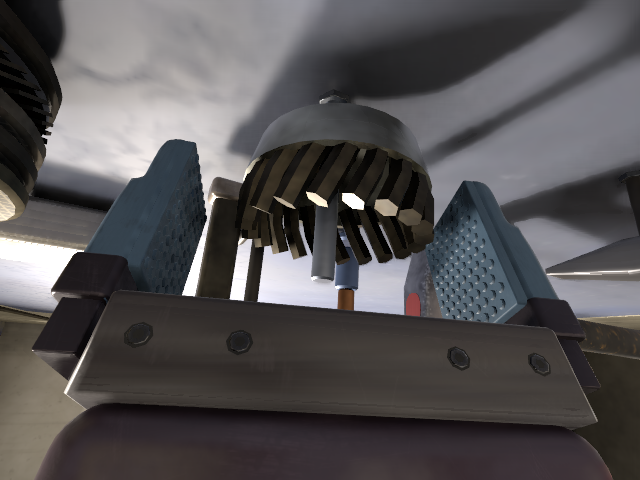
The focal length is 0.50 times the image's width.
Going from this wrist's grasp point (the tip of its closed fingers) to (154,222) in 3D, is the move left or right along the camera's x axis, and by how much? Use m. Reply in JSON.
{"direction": "left", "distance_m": 0.045}

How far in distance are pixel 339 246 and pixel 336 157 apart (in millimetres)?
62

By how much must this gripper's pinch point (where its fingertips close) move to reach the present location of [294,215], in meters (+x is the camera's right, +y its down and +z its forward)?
(-0.014, 0.005, 0.012)

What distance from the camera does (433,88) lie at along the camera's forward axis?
126 millimetres

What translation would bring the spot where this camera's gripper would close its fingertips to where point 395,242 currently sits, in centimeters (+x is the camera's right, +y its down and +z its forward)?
(2.7, 1.6, 0.1)

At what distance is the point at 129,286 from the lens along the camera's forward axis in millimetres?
79

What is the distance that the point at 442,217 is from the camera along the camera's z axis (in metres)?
0.135

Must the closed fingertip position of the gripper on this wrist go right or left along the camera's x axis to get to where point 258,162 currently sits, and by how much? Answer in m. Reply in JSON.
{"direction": "left", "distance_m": 0.022}

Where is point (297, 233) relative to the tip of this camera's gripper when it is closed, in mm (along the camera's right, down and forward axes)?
(-12, 13, 13)

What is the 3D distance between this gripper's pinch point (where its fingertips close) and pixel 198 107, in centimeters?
7.2

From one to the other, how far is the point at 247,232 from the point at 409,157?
2.42 inches

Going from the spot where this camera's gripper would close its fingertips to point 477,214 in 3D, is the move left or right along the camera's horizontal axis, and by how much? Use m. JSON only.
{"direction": "right", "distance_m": 0.050}

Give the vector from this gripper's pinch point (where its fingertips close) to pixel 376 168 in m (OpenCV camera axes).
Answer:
(0.013, -0.004, -0.040)

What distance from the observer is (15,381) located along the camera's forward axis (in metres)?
3.456

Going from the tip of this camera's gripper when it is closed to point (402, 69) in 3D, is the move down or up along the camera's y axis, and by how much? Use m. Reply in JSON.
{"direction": "up", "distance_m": 0.046}

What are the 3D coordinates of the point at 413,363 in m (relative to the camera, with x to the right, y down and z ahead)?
(0.018, 0.024, 0.064)

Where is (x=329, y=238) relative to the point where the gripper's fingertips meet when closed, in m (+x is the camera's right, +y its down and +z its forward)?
(0.001, 0.015, -0.018)

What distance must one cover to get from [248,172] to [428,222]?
0.061 meters

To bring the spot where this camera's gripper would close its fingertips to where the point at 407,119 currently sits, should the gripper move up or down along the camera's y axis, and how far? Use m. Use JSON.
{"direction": "up", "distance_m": 0.037}

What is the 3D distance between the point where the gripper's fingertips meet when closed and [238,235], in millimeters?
66
